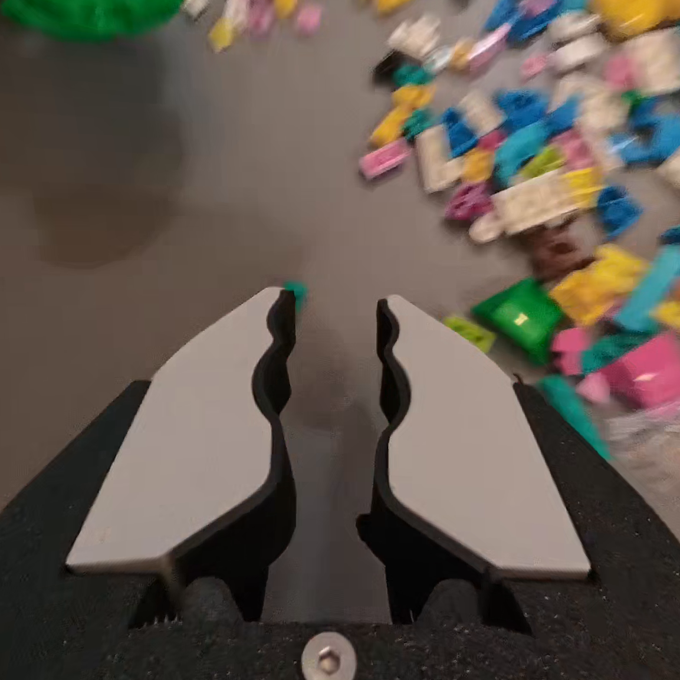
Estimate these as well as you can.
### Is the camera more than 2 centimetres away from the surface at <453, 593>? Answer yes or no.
yes

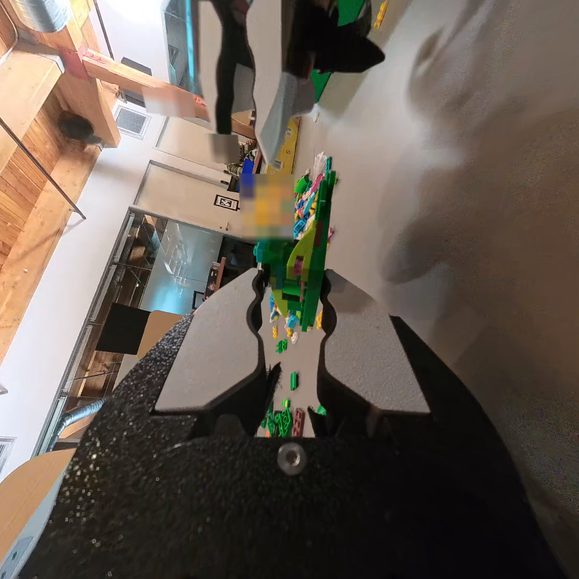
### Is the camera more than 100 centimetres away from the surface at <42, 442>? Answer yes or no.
yes

